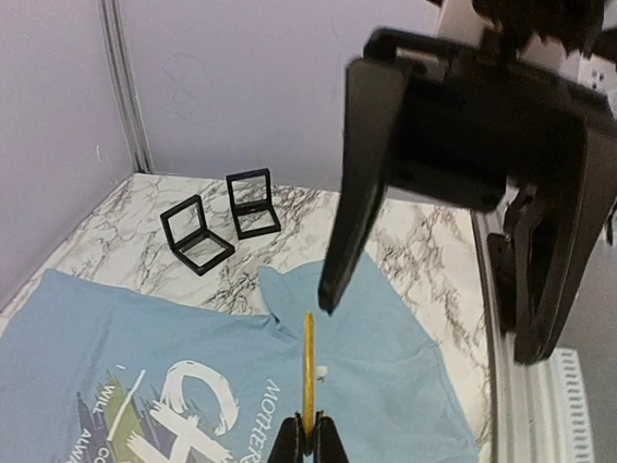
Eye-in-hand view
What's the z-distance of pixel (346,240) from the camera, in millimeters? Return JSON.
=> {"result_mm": 102}
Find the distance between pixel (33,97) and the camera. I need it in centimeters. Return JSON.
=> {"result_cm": 47.5}
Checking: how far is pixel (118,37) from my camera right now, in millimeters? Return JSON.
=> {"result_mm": 615}
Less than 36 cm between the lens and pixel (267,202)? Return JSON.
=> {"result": false}
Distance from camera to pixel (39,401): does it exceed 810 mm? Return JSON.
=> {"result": false}
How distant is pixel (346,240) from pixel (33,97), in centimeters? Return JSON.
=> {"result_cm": 64.8}
